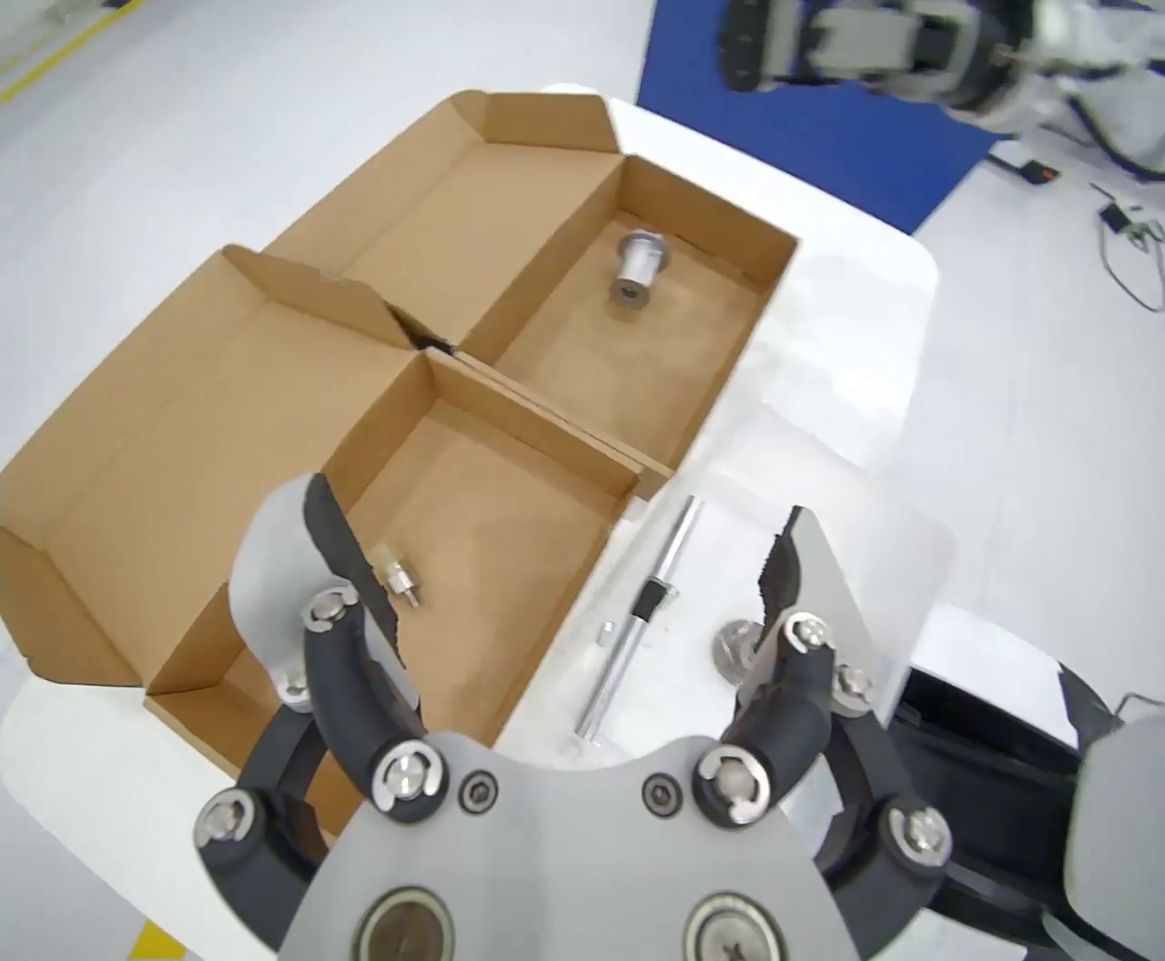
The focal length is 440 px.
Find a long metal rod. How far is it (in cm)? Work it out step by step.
Pixel: (633, 629)
Edge pixels: (581, 736), (698, 498)
Span in the image = √((698 - 581)² + (736 - 498)²) = 265 px
Actual span ≈ 22.7 cm
Depth = focal length × actual span / span in the image = 440 × 22.7 / 265 = 37.7 cm
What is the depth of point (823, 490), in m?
0.428
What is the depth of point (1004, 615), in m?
1.036
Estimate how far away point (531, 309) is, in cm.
45.4
